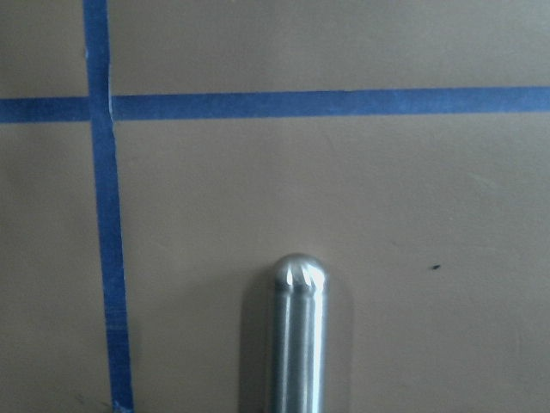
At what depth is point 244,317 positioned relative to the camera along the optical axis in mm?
172

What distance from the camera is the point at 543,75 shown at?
15.5 centimetres

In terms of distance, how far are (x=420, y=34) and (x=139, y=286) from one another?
6.03 inches

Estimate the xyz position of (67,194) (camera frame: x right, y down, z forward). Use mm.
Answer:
(-87, -6, 167)

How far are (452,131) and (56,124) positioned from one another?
0.160 metres

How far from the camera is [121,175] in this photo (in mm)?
165

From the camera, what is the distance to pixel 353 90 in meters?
0.158

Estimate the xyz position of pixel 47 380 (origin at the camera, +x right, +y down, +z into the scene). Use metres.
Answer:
(-0.102, 0.077, 0.178)

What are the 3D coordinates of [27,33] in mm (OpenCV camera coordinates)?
(-99, -70, 158)

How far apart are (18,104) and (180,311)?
4.26 inches

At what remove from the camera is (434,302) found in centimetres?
16.8

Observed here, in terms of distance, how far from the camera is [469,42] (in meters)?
0.154

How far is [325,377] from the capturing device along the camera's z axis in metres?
0.174

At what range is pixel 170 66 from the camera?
0.159 meters

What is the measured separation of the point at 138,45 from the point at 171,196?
2.40 inches

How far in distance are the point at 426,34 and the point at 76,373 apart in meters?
0.204

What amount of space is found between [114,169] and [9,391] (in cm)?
11.4

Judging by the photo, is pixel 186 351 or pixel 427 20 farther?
pixel 186 351

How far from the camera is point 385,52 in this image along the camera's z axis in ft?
0.510
